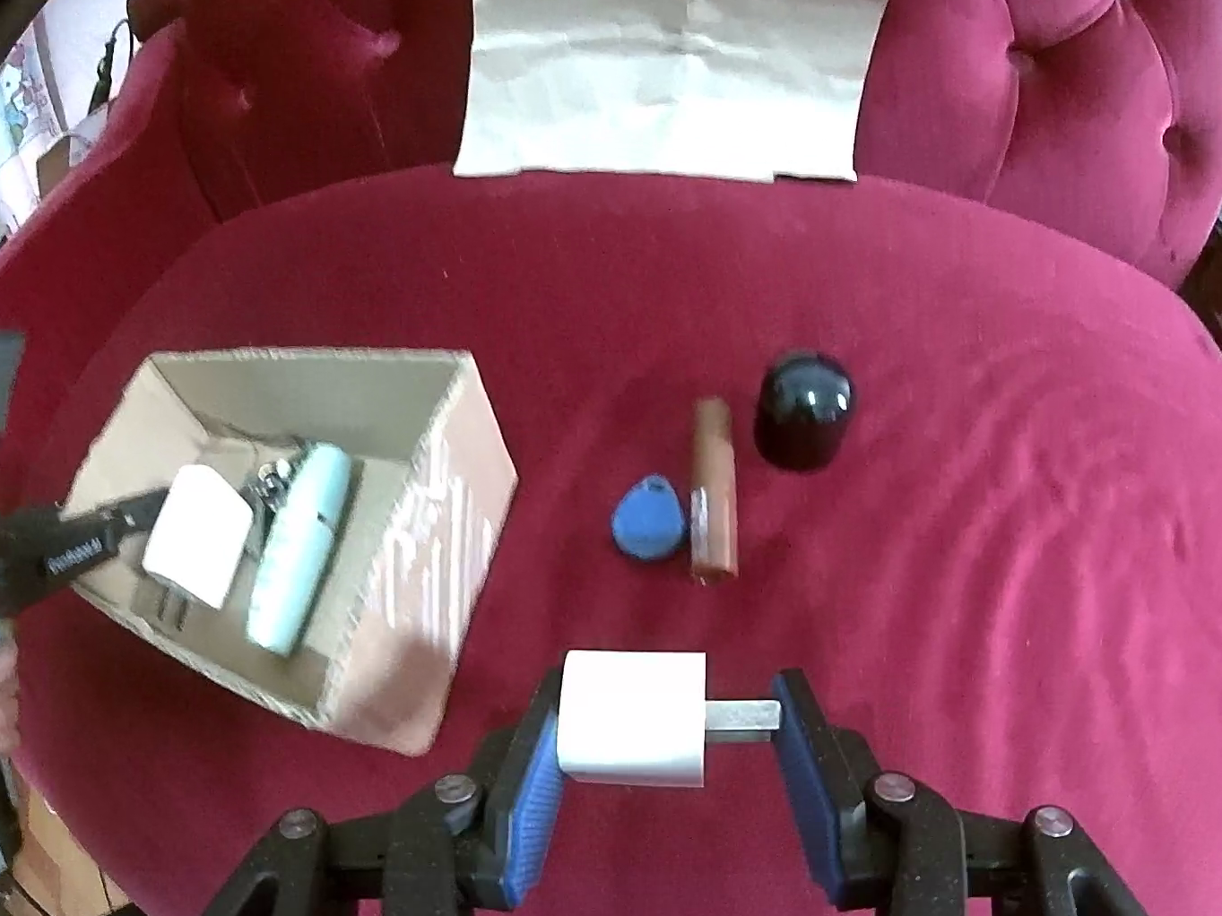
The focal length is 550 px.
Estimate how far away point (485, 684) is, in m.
0.185
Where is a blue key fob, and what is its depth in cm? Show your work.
Pixel: (652, 529)
Edges: (612, 537), (681, 507)
Size in pixels = √((681 − 612)² + (537 − 507)²) = 75 px
Physical size ≈ 2.9 cm
Depth = focal length × physical size / size in pixels = 550 × 2.9 / 75 = 21.3 cm
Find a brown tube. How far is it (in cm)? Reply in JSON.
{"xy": [715, 491], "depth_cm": 20.3}
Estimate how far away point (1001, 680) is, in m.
0.186
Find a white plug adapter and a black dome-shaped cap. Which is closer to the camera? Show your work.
White plug adapter: at (631, 717), depth ≈ 9.9 cm
Black dome-shaped cap: at (803, 410), depth ≈ 19.7 cm
Depths: 9.9 < 19.7
Answer: white plug adapter
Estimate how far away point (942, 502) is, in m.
0.219
